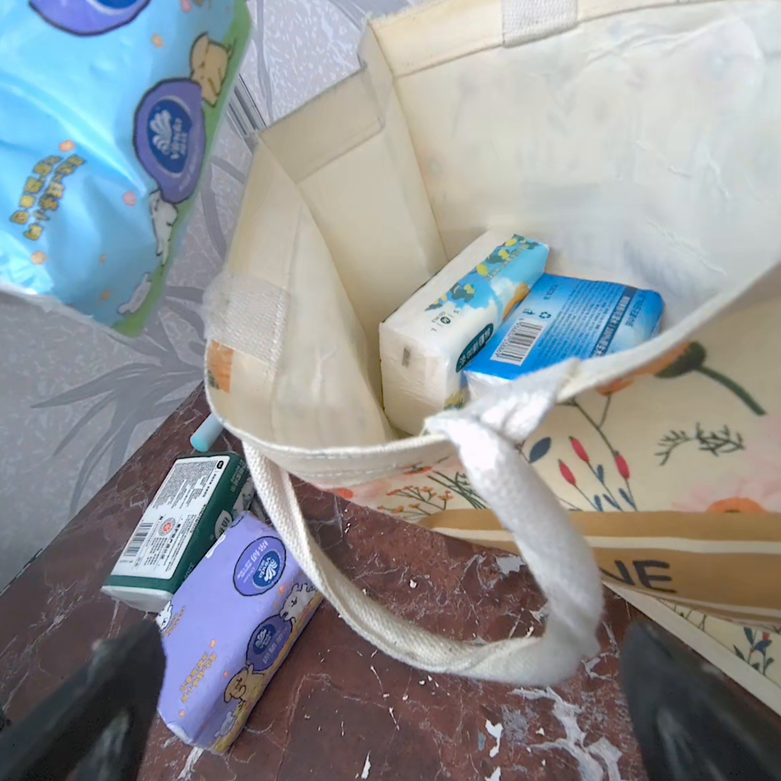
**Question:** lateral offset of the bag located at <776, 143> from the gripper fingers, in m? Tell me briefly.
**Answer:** Estimate: 0.171 metres to the right.

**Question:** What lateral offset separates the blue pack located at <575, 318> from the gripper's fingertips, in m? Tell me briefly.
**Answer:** From here, 0.120 metres to the right.

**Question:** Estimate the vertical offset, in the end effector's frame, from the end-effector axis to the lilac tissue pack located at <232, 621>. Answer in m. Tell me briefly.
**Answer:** It's 0.216 metres down in the gripper's frame.

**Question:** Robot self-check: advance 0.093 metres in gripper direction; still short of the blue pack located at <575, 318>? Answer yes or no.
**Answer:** yes

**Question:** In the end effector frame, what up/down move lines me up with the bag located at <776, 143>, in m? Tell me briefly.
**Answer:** About 0.083 metres up.

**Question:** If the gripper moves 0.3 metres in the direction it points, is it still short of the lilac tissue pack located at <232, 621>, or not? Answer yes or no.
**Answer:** no

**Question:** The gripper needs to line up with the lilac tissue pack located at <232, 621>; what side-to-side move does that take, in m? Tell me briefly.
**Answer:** Approximately 0.117 metres to the left.

